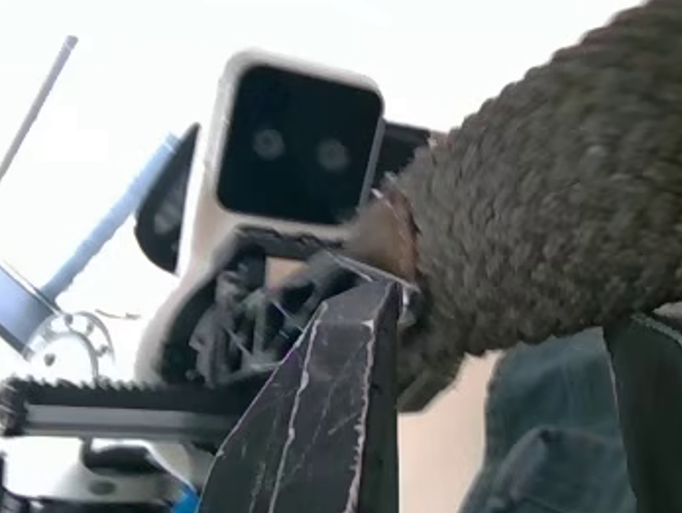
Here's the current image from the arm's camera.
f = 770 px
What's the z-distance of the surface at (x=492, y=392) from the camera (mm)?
Roughly 508 mm
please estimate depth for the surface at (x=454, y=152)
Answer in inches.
Roughly 3.9 in
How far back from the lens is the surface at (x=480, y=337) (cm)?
Roughly 9.9 cm
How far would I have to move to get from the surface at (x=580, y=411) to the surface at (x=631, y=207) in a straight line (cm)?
Roughly 36.0 cm
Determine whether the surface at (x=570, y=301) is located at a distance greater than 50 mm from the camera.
Yes
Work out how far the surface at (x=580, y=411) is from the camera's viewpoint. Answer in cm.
Roughly 41.2 cm
